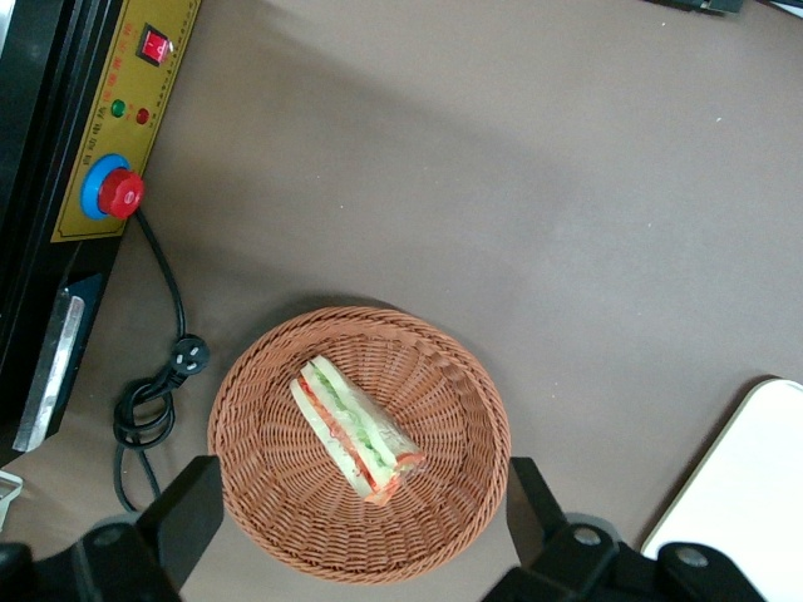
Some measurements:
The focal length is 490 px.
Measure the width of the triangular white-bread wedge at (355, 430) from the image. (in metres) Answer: I'd put it at 0.058 m.
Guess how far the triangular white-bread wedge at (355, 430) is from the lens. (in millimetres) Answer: It's 420 mm away.
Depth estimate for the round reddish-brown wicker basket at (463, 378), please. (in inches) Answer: Somewhere near 18.3 in.
